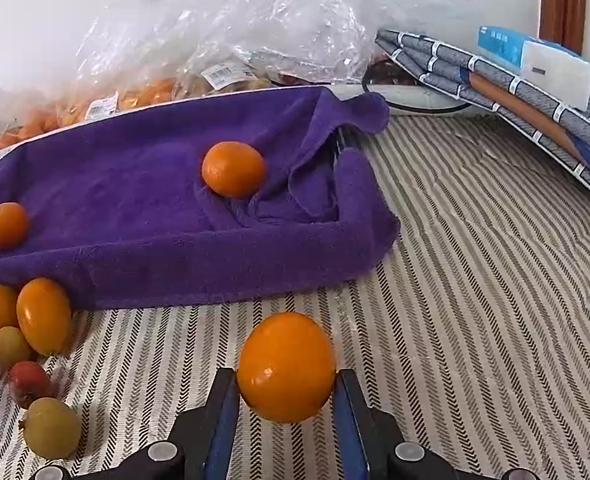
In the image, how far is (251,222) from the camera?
219mm

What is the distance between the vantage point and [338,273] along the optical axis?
6.92 inches

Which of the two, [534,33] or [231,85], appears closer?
[231,85]

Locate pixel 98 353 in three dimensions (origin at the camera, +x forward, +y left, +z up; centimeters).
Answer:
(16.8, 10.0, -5.6)

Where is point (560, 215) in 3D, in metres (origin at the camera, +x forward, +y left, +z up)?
(0.219, -0.185, 0.022)

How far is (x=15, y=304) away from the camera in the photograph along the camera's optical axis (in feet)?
0.571

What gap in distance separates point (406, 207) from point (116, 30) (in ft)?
1.420

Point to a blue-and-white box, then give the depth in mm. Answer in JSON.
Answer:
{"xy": [534, 61], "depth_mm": 289}

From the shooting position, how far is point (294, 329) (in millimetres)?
115

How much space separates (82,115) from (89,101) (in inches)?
0.87

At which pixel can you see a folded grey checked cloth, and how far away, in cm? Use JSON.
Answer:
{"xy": [587, 135], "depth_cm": 21.0}

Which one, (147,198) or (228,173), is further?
(147,198)

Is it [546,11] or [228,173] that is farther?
[546,11]

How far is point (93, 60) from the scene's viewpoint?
0.419 m

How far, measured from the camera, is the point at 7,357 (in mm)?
151

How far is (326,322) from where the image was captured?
0.565ft

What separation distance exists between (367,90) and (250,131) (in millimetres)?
118

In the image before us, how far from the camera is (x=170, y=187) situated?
10.57 inches

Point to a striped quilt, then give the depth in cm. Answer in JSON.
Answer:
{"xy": [525, 333], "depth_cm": 15.5}

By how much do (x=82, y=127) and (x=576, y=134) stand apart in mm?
441
